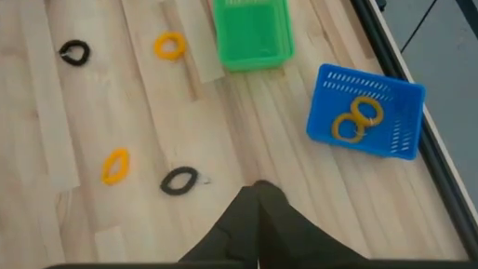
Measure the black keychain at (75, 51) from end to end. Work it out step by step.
Real span ~ 4.7 cm
Endpoints: (66, 61), (85, 42)
Span in pixels = sqrt((85 - 66)**2 + (61 - 42)**2) = 27 px
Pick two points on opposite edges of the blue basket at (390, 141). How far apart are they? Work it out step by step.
Real span ~ 15.4 cm
Endpoints: (313, 100), (419, 124)
Span in pixels = sqrt((419 - 313)**2 + (124 - 100)**2) = 109 px
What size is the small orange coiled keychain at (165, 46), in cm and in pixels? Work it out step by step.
Real span ~ 5.5 cm
Endpoints: (153, 46), (185, 46)
Span in pixels = 185 - 153 = 32 px
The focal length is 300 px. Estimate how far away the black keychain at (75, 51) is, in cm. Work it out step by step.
Depth = focal length * real span / span in pixels = 300 * 4.7 / 27 = 52.2 cm
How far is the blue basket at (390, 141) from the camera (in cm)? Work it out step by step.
Depth = focal length * real span / span in pixels = 300 * 15.4 / 109 = 42.4 cm
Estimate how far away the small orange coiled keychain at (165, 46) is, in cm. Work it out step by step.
Depth = focal length * real span / span in pixels = 300 * 5.5 / 32 = 51.6 cm
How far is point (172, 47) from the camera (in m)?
0.52
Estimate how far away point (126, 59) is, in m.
0.52
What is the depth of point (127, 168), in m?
0.48
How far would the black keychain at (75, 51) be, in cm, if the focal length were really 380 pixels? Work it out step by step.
Depth = focal length * real span / span in pixels = 380 * 4.7 / 27 = 66.1 cm
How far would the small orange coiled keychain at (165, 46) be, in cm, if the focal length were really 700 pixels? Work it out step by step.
Depth = focal length * real span / span in pixels = 700 * 5.5 / 32 = 120.3 cm
